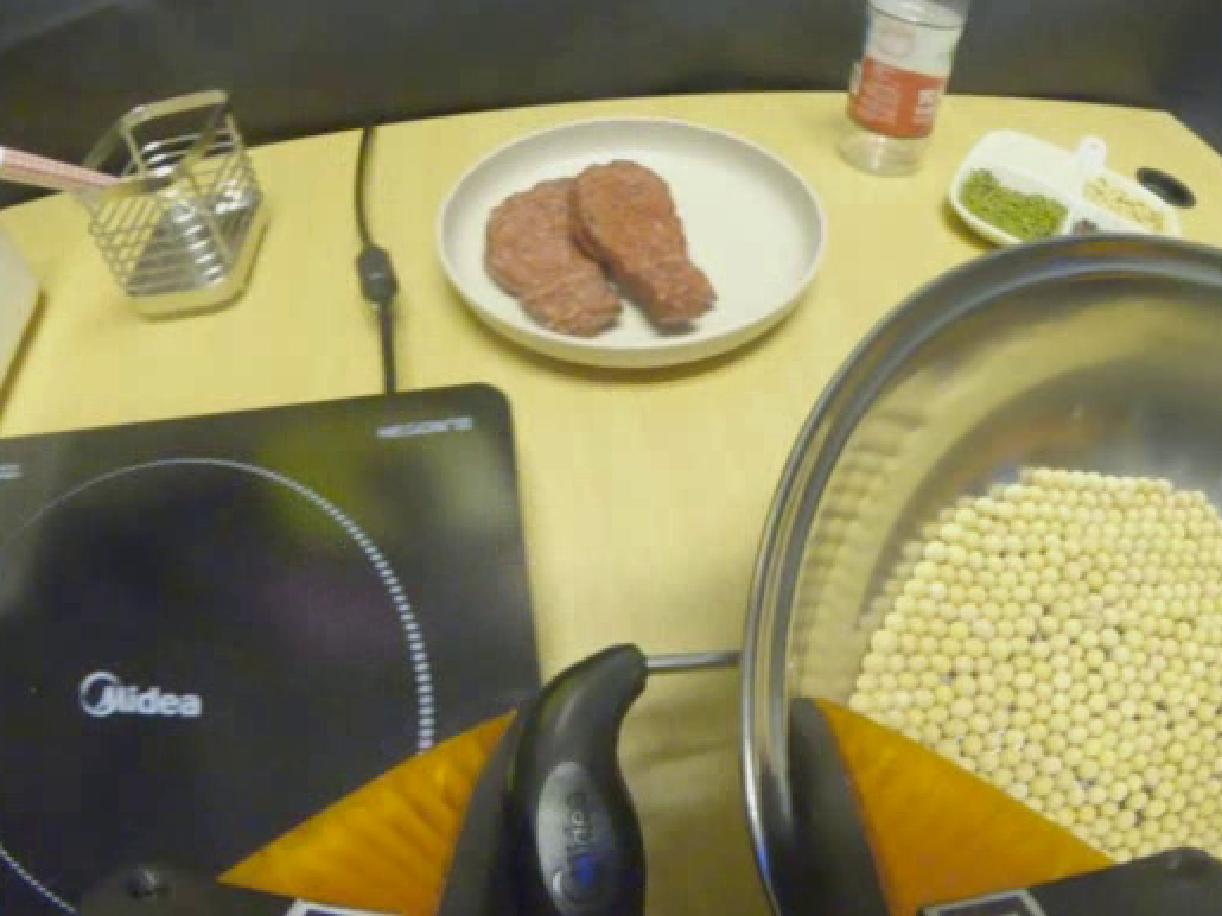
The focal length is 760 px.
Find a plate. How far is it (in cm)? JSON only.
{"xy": [739, 193], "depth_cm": 43.7}
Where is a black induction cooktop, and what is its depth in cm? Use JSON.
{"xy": [224, 615], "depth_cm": 21.6}
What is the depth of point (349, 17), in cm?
43.9
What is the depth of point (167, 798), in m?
0.168
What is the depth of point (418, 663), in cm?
21.1
